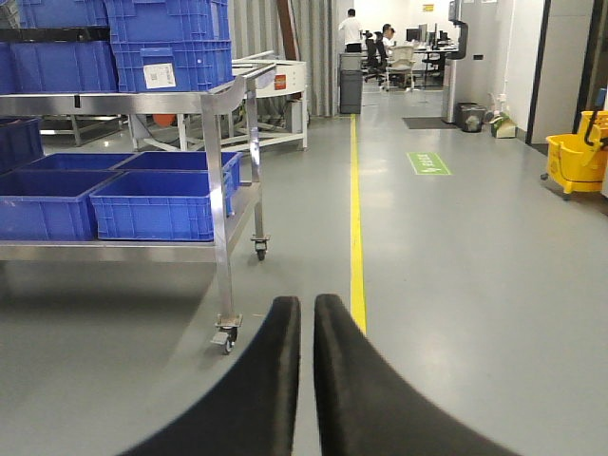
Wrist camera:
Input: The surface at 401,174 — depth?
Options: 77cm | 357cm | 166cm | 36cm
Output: 357cm
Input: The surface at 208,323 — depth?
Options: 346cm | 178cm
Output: 178cm
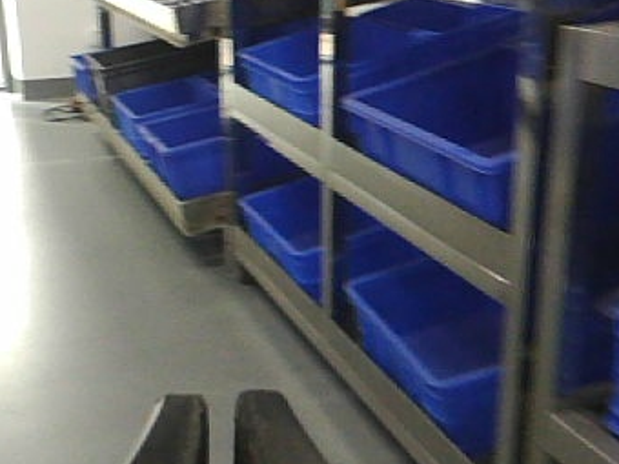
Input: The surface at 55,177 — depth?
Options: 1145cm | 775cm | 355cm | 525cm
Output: 355cm
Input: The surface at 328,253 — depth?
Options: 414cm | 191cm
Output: 191cm
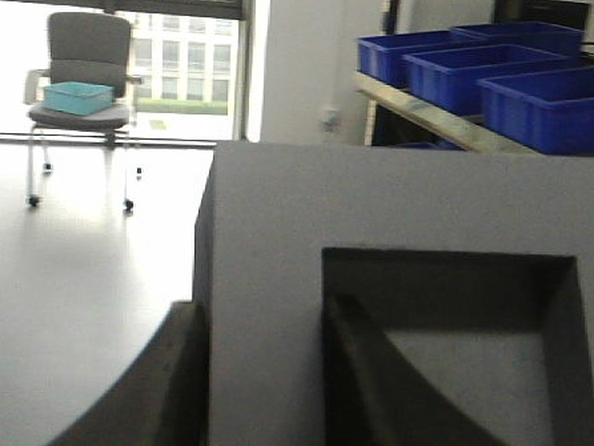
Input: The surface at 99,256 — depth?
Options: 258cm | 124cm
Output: 258cm
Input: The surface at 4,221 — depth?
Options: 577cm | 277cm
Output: 277cm
